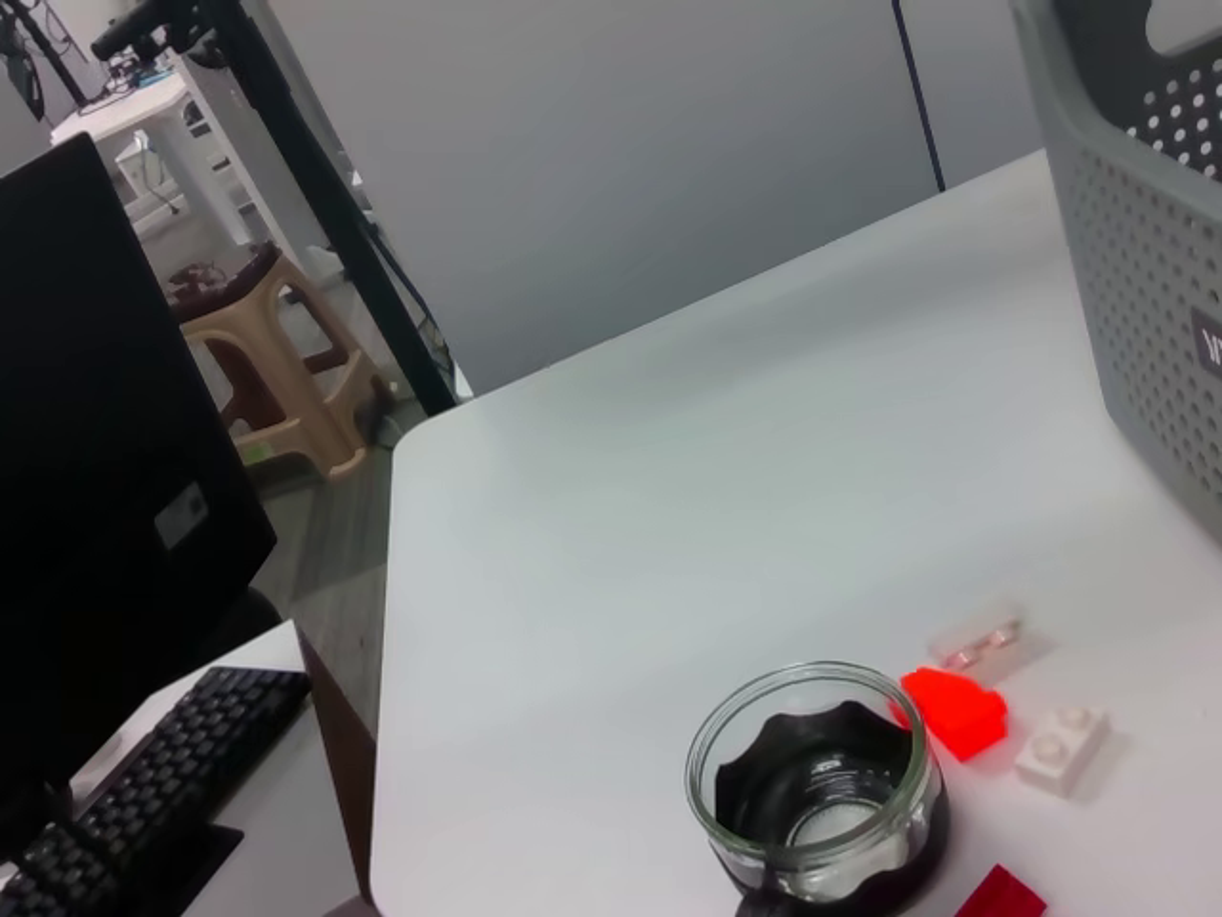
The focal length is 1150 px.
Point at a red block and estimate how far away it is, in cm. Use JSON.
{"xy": [965, 715], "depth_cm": 38.9}
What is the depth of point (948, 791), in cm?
38.2
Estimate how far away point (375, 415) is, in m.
2.703
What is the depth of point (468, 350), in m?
0.890
